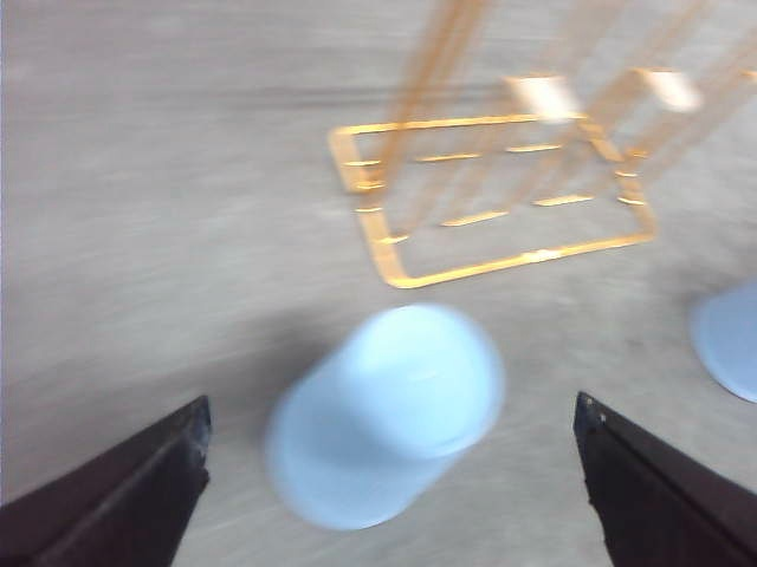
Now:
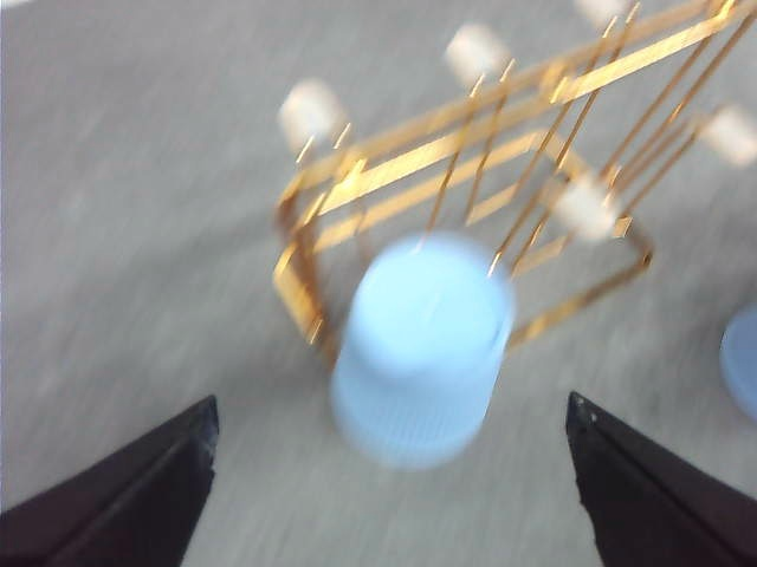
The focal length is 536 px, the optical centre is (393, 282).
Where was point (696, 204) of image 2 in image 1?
[693, 206]
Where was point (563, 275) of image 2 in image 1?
[577, 222]
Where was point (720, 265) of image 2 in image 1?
[706, 256]
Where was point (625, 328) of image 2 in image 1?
[621, 279]
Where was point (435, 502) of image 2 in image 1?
hidden
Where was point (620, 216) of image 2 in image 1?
[631, 194]
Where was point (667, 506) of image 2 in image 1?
on the gripper
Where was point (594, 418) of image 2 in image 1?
on the gripper
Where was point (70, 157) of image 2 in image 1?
out of view
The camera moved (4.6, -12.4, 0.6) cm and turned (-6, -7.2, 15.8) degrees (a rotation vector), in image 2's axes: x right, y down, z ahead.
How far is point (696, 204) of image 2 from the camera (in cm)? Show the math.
Match in image 1: (693, 206)
Lens distortion: small
With the camera's turn undone = (693, 206) rotated by (6, 7.2, -15.8) degrees = (754, 41)
Parallax in y = 41 - 204 = -163 px
Pixels from centre = 41 - 282 = -241 px
Depth = (focal length * move down - pixels from centre * move ahead) / parallax = (536 * (-12.4) - (-241) * 0.6) / (-163) = (-6646.4 - (-144.6)) / (-163) = -6501.8 / (-163) = 39.9 cm
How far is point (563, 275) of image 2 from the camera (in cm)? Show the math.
Match in image 1: (577, 222)
Lens distortion: small
With the camera's turn undone = (577, 222) rotated by (6, 7.2, -15.8) degrees = (627, 99)
Parallax in y = 99 - 275 = -176 px
Pixels from centre = 99 - 282 = -183 px
Depth = (focal length * move down - pixels from centre * move ahead) / parallax = (536 * (-12.4) - (-183) * 0.6) / (-176) = (-6646.4 - (-109.8)) / (-176) = -6536.6 / (-176) = 37.1 cm
